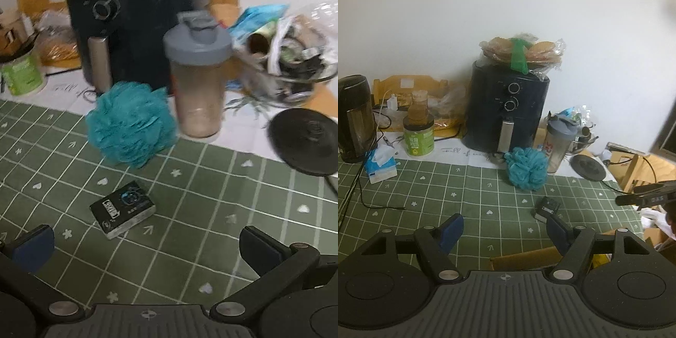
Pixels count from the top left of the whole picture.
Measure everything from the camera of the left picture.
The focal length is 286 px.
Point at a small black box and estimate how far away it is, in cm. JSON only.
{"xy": [123, 209], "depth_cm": 35.2}
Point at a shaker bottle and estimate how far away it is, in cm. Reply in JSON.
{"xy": [199, 78], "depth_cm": 35.4}
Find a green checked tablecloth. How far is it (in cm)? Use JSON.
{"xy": [18, 162], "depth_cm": 47.1}
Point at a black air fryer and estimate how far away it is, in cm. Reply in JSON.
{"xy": [128, 13], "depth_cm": 40.5}
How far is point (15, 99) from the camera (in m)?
0.616
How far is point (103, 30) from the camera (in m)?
0.433
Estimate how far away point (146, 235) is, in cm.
35.2
